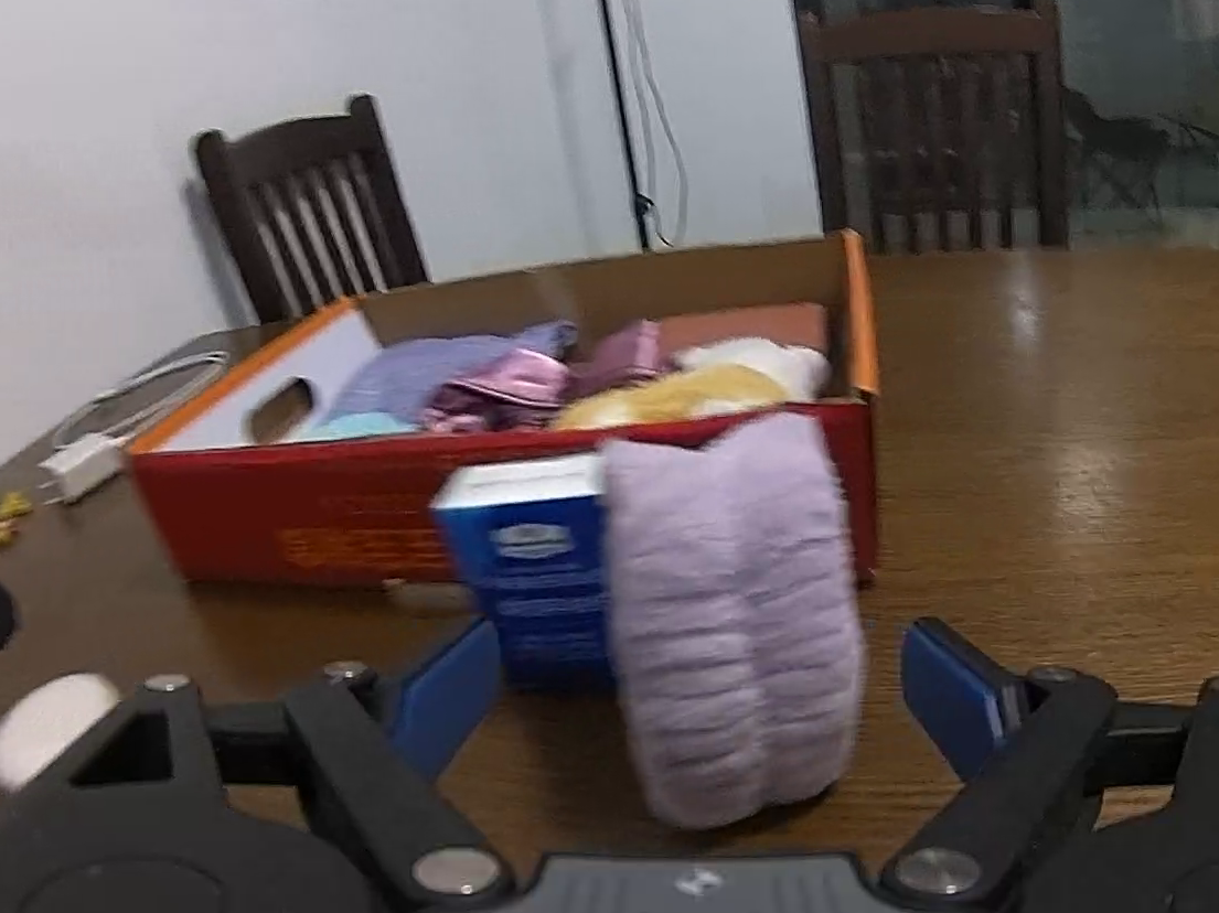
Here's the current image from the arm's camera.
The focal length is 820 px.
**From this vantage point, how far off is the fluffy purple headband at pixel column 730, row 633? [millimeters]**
177 mm

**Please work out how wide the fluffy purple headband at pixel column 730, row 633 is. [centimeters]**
5.8 cm

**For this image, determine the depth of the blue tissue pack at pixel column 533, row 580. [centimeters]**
22.5 cm

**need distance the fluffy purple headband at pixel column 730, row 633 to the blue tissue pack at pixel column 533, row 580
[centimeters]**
7.2 cm

